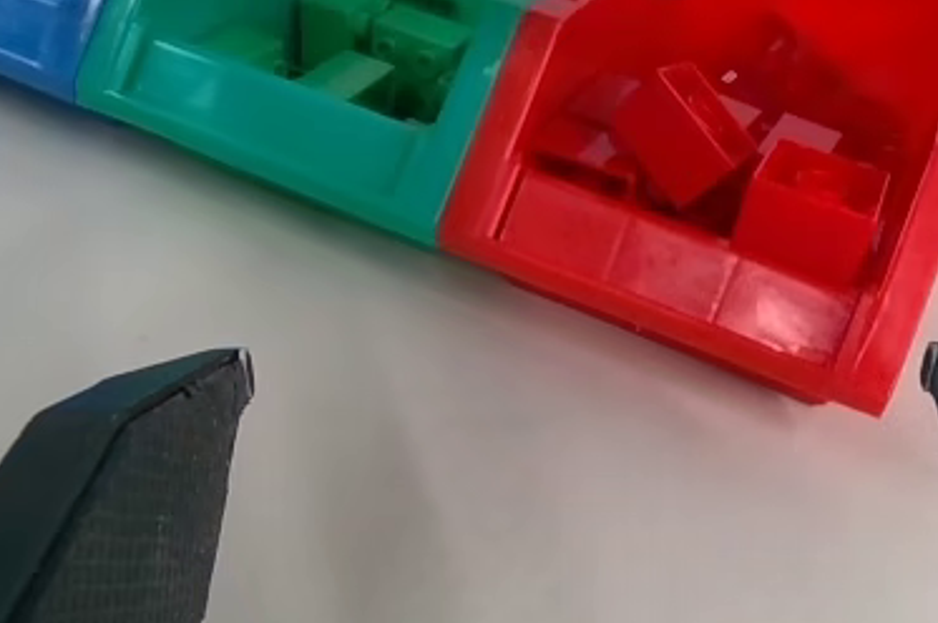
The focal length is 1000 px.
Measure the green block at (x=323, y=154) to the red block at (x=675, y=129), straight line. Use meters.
0.094 m
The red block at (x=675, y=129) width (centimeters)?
3.2 cm
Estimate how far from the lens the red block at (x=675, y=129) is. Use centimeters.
25.2 cm
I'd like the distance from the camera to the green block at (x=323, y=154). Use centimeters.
26.9 cm
